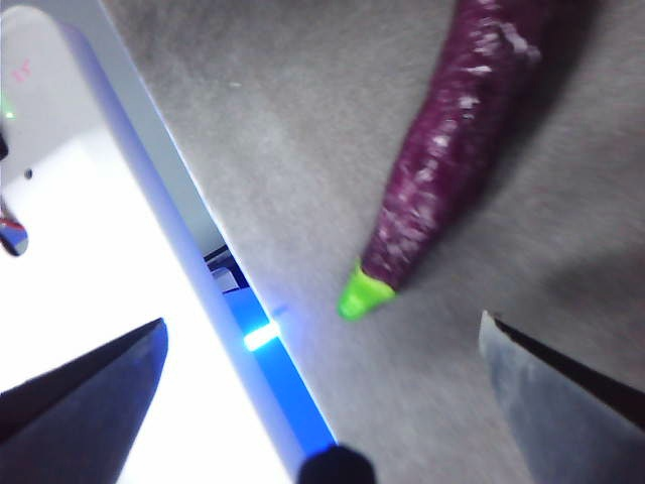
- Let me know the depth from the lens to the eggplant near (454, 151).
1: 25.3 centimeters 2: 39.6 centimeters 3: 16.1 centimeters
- 3
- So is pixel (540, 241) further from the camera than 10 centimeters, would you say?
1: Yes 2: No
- 1
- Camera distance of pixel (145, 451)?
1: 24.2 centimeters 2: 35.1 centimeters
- 1
